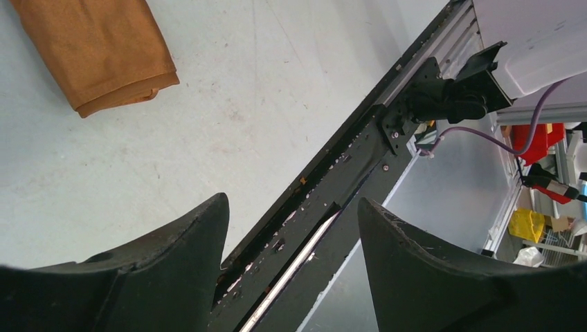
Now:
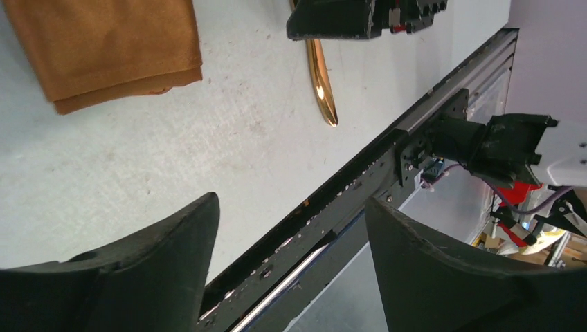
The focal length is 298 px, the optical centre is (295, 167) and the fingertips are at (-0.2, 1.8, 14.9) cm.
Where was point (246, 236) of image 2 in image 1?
[251, 212]
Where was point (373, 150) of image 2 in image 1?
[355, 127]
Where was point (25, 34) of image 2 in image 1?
[51, 65]
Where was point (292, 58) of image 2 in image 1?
[250, 58]
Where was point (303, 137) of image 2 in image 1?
[280, 120]
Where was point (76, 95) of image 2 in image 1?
[90, 100]
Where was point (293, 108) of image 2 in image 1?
[263, 97]
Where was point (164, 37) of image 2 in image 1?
[143, 54]
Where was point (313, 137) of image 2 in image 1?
[289, 119]
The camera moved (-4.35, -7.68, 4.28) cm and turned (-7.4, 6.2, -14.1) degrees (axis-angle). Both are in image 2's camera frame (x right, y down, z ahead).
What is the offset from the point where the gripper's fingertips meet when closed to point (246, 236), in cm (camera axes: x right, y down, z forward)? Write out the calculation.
Same point in image 1: (251, 212)
Lens distortion: small
With the camera's turn undone = (251, 212) rotated by (7.4, -6.2, 14.1) degrees = (213, 158)
Parallax in y = 158 − 236 = -78 px
Pixels from centre = 158 − 167 = -9 px
Depth = (focal length × move down − pixels from centre × move ahead) / parallax = (298 × (-7.68) − (-9) × 4.28) / (-78) = (-2288.64 − (-38.52)) / (-78) = -2250.12 / (-78) = 28.8 cm
Right of the camera = (x − centre x) × depth / focal length = (246 − 295) × 28.8 / 298 = -4.7 cm
Down from the camera = (y − centre y) × depth / focal length = (236 − 167) × 28.8 / 298 = 6.7 cm
Offset = (right, down, depth) − fingertips = (-4.7, 6.7, 28.8) − (-0.2, 1.8, 14.9) = (-4.5, 4.9, 13.9) cm
If I closed now, would that point be between the fingertips? no
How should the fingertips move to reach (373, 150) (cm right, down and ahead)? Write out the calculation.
Same point in image 1: (355, 127)
Lens distortion: small
With the camera's turn undone = (355, 127) rotated by (7.4, -6.2, 14.1) degrees = (336, 100)
Parallax in y = 100 − 150 = -50 px
Pixels from centre = 100 − 167 = -67 px
Depth = (focal length × move down − pixels from centre × move ahead) / parallax = (298 × (-7.68) − (-67) × 4.28) / (-50) = (-2288.64 − (-286.76)) / (-50) = -2001.88 / (-50) = 40.0 cm
Right of the camera = (x − centre x) × depth / focal length = (373 − 295) × 40.0 / 298 = 10.5 cm
Down from the camera = (y − centre y) × depth / focal length = (150 − 167) × 40.0 / 298 = -2.3 cm
Offset = (right, down, depth) − fingertips = (10.5, -2.3, 40.0) − (-0.2, 1.8, 14.9) = (10.7, -4.1, 25.1) cm
If I closed now, would that point be between the fingertips? no
